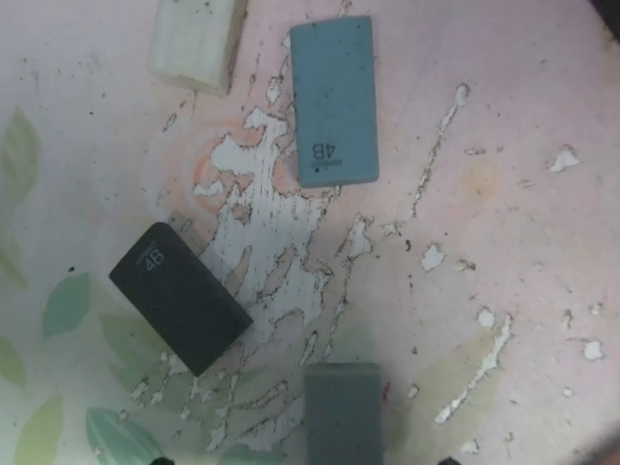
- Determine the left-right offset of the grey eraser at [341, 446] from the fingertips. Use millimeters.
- Right 10 mm
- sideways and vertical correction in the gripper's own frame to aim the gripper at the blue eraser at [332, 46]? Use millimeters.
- Right 7 mm, then up 98 mm
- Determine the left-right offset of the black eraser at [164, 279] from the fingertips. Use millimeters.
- Left 47 mm
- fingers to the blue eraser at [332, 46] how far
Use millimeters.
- 111 mm
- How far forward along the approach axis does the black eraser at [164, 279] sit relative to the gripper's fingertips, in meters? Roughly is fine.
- 0.03 m
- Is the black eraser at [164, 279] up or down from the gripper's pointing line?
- Up
